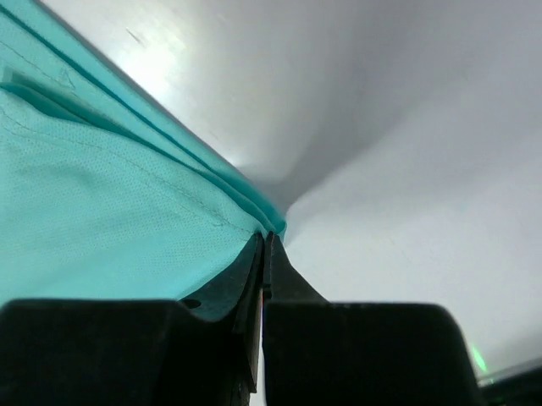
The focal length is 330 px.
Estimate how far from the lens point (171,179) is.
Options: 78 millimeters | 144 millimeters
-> 144 millimeters
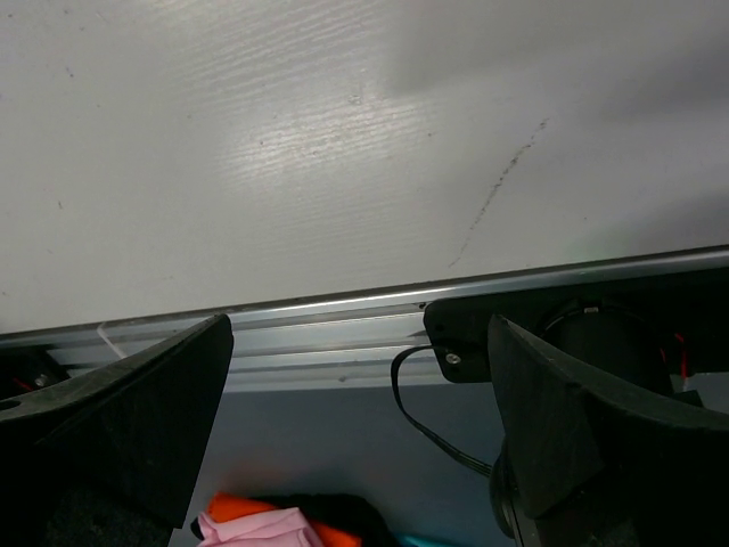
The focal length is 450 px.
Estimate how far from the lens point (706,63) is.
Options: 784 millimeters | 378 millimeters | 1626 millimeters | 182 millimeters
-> 182 millimeters
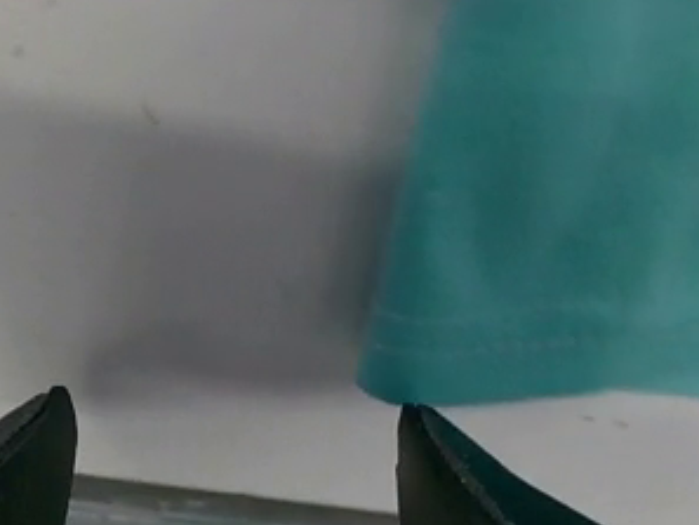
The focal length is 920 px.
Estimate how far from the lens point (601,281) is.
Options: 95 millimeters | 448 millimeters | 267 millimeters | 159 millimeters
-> 159 millimeters
